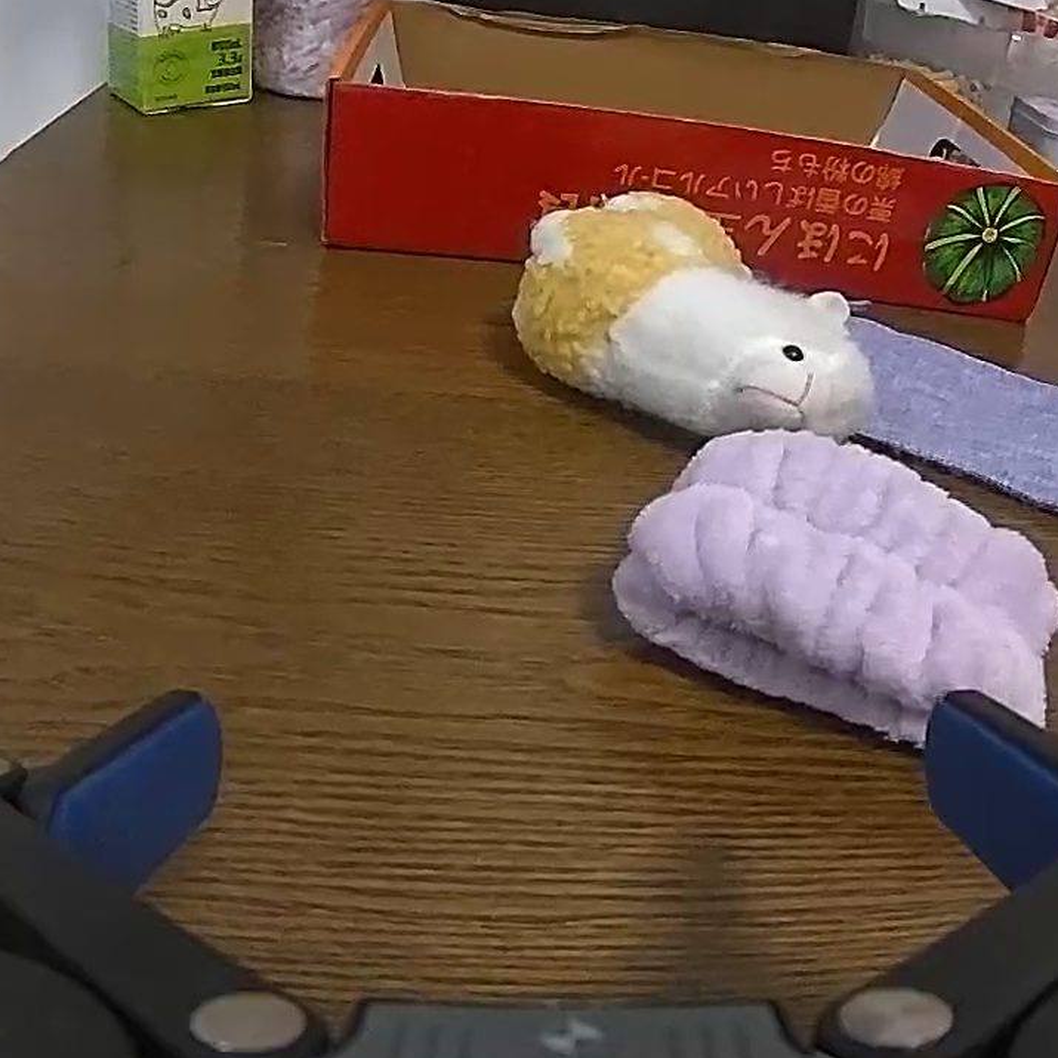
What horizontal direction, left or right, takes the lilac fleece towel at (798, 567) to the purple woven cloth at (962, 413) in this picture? right
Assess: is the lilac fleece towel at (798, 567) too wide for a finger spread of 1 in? yep
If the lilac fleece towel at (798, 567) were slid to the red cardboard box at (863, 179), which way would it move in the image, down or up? up
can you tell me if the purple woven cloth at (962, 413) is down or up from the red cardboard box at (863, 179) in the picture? down
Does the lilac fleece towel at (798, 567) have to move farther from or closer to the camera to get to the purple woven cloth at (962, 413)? farther
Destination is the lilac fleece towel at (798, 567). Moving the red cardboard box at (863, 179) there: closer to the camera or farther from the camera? closer
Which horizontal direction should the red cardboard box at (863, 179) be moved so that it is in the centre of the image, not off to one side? left
